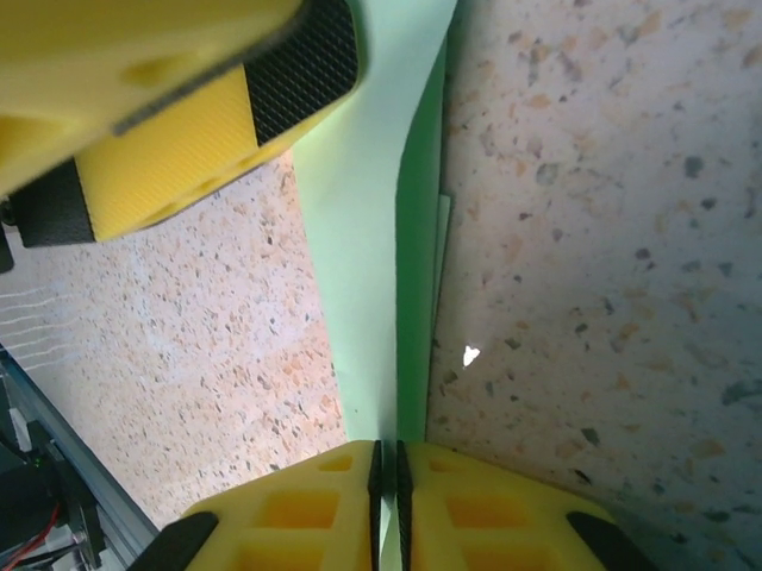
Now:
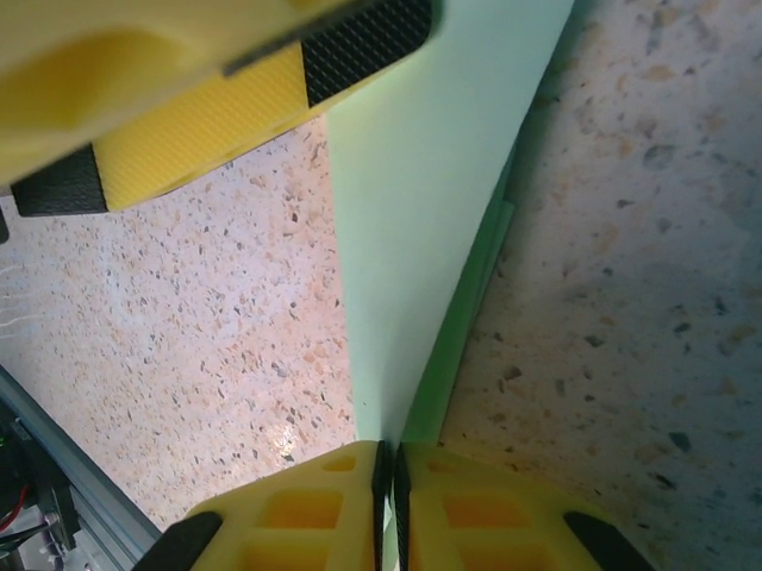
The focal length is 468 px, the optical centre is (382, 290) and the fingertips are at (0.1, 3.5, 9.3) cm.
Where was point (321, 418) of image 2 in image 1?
[299, 427]
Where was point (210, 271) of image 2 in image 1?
[205, 293]
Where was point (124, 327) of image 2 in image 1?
[138, 348]
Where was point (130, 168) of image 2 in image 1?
[114, 202]
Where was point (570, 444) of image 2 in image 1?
[502, 443]
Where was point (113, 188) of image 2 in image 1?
[100, 221]
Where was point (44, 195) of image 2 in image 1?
[43, 229]
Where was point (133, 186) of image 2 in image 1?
[118, 218]
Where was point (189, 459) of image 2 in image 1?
[195, 473]
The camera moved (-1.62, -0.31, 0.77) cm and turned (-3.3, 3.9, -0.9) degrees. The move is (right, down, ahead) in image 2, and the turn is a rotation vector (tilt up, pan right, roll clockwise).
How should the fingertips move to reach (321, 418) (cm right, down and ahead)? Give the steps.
In image 1: (299, 427)
Lens distortion: small
Corrected for the turn = (299, 427) rotated by (3.3, -3.9, 0.9) degrees = (265, 398)
Disparity in x = 265 - 321 = -56 px
Pixels from centre = 265 - 382 = -117 px
Depth = (focal length * move right - pixels from centre * move ahead) / disparity = (468 * (-1.62) - (-117) * 0.77) / (-56) = (-758.16 - (-90.09)) / (-56) = -668.07 / (-56) = 11.9 cm
Right of the camera = (x - centre x) * depth / focal length = (321 - 382) * 11.9 / 468 = -1.6 cm
Down from the camera = (y - centre y) * depth / focal length = (418 - 290) * 11.9 / 468 = 3.3 cm
Offset = (right, down, depth) - fingertips = (-1.6, 3.3, 11.9) - (0.1, 3.5, 9.3) = (-1.7, -0.2, 2.6) cm
Between the fingers? no
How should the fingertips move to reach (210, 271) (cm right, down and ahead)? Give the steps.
In image 1: (205, 293)
Lens distortion: small
Corrected for the turn = (205, 293) rotated by (3.3, -3.9, 0.9) degrees = (167, 263)
Disparity in x = 167 - 210 = -43 px
Pixels from centre = 167 - 382 = -215 px
Depth = (focal length * move right - pixels from centre * move ahead) / disparity = (468 * (-1.62) - (-215) * 0.77) / (-43) = (-758.16 - (-165.55)) / (-43) = -592.61 / (-43) = 13.8 cm
Right of the camera = (x - centre x) * depth / focal length = (210 - 382) * 13.8 / 468 = -5.1 cm
Down from the camera = (y - centre y) * depth / focal length = (271 - 290) * 13.8 / 468 = -0.6 cm
Offset = (right, down, depth) - fingertips = (-5.1, -0.6, 13.8) - (0.1, 3.5, 9.3) = (-5.2, -4.1, 4.5) cm
Between the fingers? no
